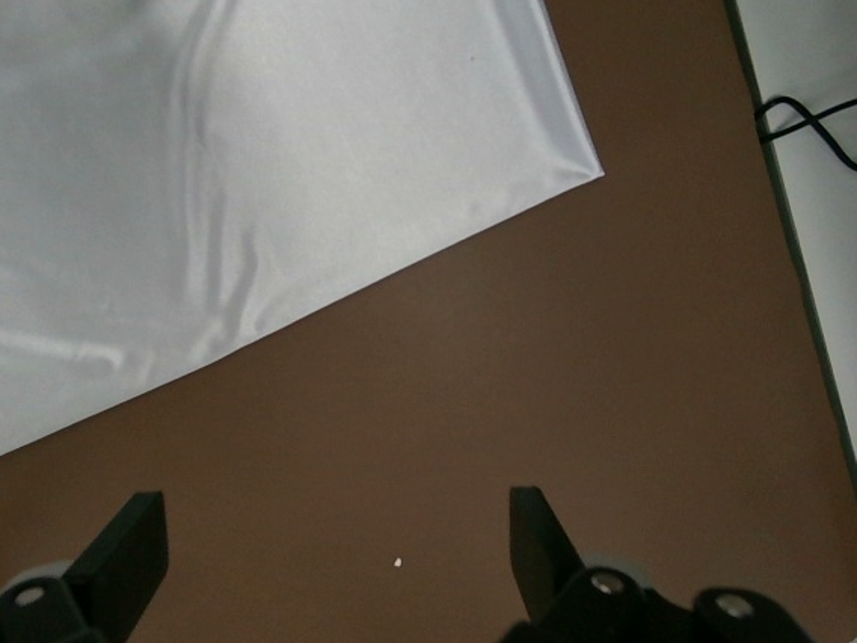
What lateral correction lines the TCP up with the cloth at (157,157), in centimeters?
left 18
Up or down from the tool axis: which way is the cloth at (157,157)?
up
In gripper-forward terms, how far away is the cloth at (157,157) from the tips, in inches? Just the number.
15
